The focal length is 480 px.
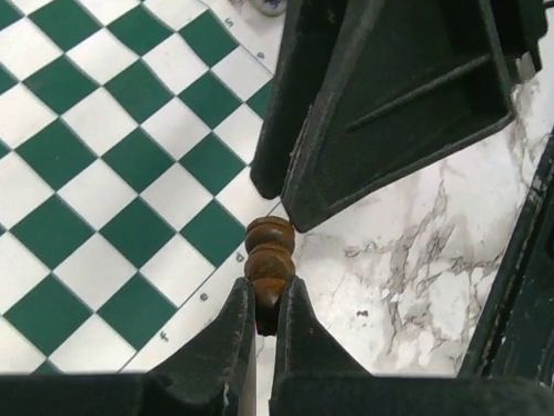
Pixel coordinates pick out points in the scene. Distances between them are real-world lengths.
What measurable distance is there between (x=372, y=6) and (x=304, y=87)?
0.056 m

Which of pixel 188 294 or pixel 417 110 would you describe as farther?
pixel 188 294

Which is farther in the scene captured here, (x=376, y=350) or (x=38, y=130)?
(x=376, y=350)

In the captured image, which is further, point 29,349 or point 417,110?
point 29,349

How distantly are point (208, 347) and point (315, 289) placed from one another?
0.884 ft

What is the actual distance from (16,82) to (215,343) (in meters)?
0.313

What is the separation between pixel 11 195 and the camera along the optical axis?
0.312 m

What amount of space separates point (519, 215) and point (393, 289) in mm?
157

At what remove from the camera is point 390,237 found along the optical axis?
0.386 meters

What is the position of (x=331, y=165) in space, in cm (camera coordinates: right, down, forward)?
(1.7, -1.3, 15.3)

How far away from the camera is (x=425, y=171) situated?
1.367 feet

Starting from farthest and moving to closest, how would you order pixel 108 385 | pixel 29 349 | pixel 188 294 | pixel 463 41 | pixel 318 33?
pixel 188 294 → pixel 29 349 → pixel 318 33 → pixel 463 41 → pixel 108 385

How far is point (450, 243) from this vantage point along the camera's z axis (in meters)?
0.402

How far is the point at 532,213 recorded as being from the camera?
1.442 ft

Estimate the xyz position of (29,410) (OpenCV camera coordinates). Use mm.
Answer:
(-17, 14, 33)

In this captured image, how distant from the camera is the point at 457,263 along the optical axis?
39.8 centimetres

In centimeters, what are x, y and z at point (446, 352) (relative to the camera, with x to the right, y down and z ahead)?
(13.5, 11.4, 37.0)

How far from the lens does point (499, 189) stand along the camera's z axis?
43.6 cm

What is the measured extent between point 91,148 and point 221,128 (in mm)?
94

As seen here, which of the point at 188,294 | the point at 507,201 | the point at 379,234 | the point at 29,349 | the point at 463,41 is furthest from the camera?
the point at 507,201

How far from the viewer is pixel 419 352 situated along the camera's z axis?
14.30 inches

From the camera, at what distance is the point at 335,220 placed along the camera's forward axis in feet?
1.233

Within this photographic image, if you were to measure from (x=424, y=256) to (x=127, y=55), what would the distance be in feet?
0.916
